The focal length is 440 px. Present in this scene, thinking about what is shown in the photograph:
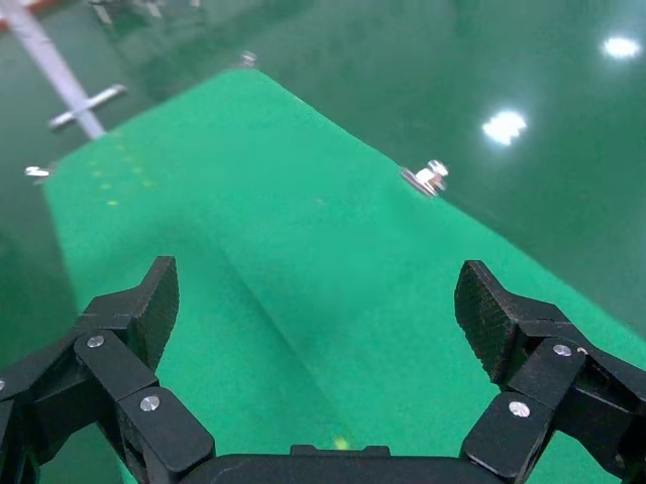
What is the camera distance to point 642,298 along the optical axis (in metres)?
0.556

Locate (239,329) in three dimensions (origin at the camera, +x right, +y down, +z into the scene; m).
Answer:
(-0.124, 0.129, 0.642)

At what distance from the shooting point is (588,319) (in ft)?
1.762

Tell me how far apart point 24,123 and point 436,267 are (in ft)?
10.090

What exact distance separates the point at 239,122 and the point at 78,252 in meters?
0.437

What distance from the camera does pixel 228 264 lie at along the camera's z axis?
2.397 ft

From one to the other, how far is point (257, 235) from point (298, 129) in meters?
0.268

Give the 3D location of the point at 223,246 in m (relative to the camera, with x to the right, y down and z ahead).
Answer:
(-0.175, 0.008, 0.760)

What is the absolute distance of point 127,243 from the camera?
0.829m

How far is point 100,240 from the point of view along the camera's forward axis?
0.856m

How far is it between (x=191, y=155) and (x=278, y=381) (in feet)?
1.882

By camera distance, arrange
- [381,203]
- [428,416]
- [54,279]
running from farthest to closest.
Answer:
1. [54,279]
2. [381,203]
3. [428,416]

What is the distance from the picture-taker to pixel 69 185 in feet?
3.309

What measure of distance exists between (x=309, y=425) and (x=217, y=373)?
15.6cm

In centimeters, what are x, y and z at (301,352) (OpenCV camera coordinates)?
(-3.0, 14.9, 59.2)

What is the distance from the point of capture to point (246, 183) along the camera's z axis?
2.774 feet

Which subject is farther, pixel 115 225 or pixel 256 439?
pixel 115 225

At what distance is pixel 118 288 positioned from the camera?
0.758m

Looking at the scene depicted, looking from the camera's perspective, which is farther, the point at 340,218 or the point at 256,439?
the point at 340,218

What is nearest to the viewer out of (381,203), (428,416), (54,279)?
(428,416)

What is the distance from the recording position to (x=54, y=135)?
8.276 feet

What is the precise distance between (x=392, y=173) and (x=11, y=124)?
9.918ft

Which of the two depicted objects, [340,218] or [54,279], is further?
[54,279]
